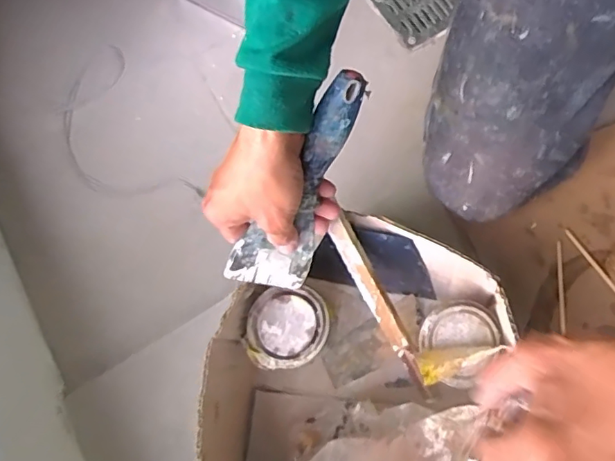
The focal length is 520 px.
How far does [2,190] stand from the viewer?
682mm

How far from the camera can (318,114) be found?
15.49 inches

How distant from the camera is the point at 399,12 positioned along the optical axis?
67.1cm

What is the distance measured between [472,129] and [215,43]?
409 mm

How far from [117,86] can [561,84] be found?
21.76 inches

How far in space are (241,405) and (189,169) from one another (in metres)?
0.292

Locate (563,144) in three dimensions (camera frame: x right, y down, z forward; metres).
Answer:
(0.231, -0.077, 0.437)

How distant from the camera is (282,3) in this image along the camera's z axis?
0.335 meters

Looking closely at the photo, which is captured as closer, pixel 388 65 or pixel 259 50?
pixel 259 50

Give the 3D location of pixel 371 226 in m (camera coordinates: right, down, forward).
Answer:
(0.062, -0.005, 0.495)

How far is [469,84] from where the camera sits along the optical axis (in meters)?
0.416

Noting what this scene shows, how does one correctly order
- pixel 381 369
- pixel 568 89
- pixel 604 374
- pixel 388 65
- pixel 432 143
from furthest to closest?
1. pixel 388 65
2. pixel 381 369
3. pixel 432 143
4. pixel 568 89
5. pixel 604 374

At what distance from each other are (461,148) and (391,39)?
0.273 m

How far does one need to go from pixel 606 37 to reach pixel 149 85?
0.551 m

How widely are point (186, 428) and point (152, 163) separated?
0.308 metres

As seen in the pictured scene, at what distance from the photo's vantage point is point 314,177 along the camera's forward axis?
1.380ft

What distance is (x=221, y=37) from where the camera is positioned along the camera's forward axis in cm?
70.1

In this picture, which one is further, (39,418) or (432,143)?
(39,418)

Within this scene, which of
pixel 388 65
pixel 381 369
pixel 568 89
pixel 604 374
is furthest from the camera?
pixel 388 65

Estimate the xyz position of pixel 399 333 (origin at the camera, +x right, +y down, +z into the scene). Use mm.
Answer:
(90, 96, 499)

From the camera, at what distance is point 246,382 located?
0.549 metres

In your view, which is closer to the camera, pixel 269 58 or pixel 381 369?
pixel 269 58

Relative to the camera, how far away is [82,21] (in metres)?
0.728
